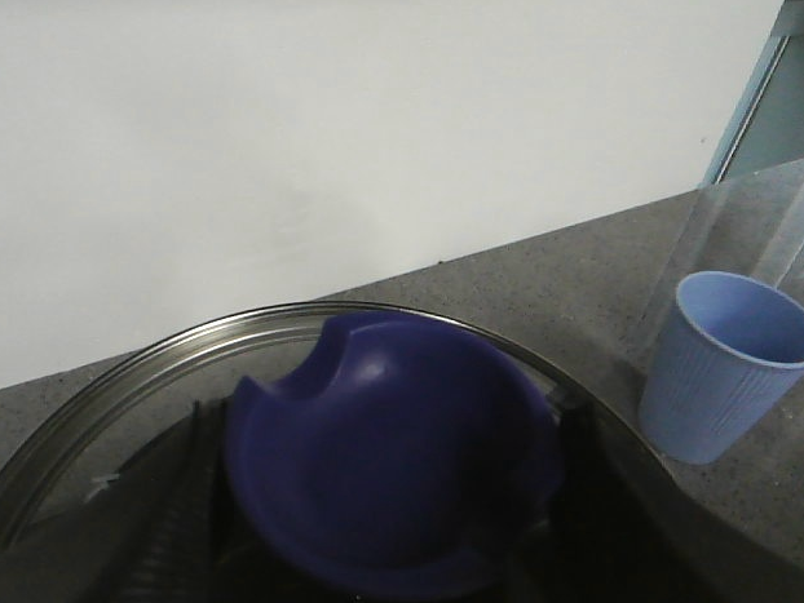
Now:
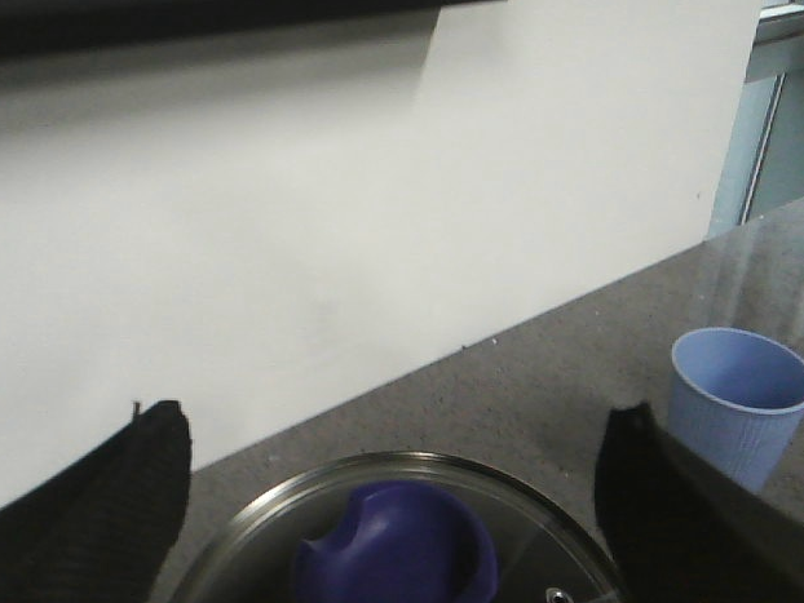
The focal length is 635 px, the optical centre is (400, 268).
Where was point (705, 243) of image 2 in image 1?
[697, 191]
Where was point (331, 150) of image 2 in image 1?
[333, 1]
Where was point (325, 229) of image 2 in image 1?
[312, 99]
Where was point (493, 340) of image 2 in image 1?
[471, 259]
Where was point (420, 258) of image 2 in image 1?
[412, 155]
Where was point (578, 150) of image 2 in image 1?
[599, 61]
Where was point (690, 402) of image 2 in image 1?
[690, 343]
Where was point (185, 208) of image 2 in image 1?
[150, 39]
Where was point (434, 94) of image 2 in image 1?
out of view
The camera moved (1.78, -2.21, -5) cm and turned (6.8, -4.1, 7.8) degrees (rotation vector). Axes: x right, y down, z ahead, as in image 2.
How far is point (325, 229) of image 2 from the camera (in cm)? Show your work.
In image 1: (312, 99)
Lens distortion: small
With the camera's turn undone = (312, 99) rotated by (-6.8, 4.1, -7.8) degrees = (343, 188)
Shift in y = 188 - 229 = -41 px
Pixels from centre = 188 - 268 = -80 px
Depth = (focal length * move down - pixels from centre * move ahead) / shift = (635 * (-2.21) - (-80) * (-5)) / (-41) = (-1403.35 - 400) / (-41) = -1803.35 / (-41) = 44.0 cm
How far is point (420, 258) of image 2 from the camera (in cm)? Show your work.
In image 1: (412, 155)
Lens distortion: small
With the camera's turn undone = (412, 155) rotated by (-6.8, 4.1, -7.8) degrees = (447, 227)
Shift in y = 227 - 258 = -31 px
Pixels from centre = 227 - 268 = -41 px
Depth = (focal length * move down - pixels from centre * move ahead) / shift = (635 * (-2.21) - (-41) * (-5)) / (-31) = (-1403.35 - 205) / (-31) = -1608.35 / (-31) = 51.9 cm
